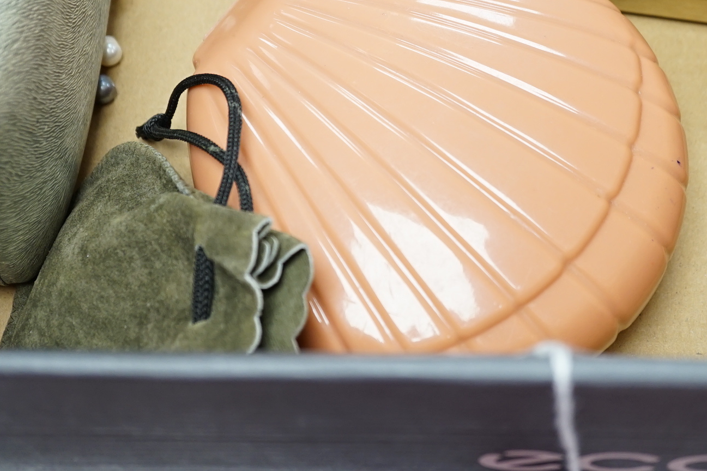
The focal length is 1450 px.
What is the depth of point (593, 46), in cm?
34.3
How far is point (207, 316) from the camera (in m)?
0.306
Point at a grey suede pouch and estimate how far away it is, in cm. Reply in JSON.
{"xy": [165, 258], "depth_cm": 31.6}
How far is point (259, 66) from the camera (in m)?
0.340
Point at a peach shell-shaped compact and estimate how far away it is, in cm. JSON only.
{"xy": [449, 146], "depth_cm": 33.0}
